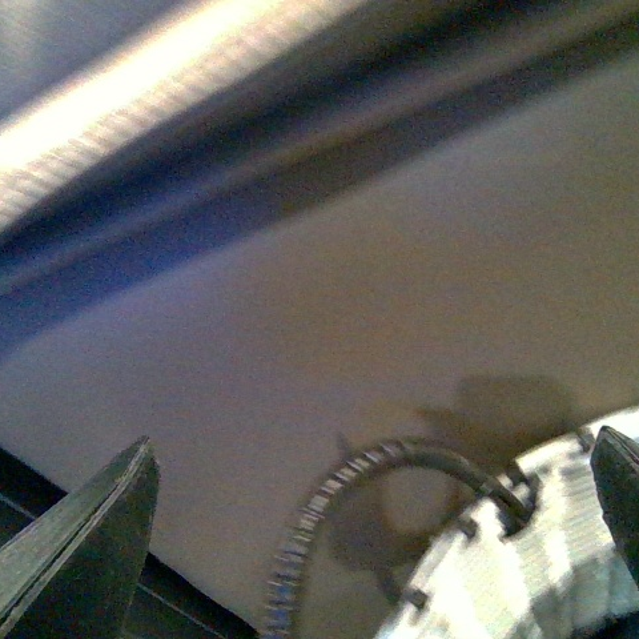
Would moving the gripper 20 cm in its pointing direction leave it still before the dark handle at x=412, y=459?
Nope

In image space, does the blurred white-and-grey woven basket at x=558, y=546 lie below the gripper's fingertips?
Yep

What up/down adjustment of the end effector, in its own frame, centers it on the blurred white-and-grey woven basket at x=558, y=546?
Down 171 mm

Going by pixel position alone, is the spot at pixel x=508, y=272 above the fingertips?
Yep

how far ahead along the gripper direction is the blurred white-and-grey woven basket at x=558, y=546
108 mm

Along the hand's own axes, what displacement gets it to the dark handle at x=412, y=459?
Right 28 mm / down 80 mm / forward 78 mm

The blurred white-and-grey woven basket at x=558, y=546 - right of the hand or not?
Yep

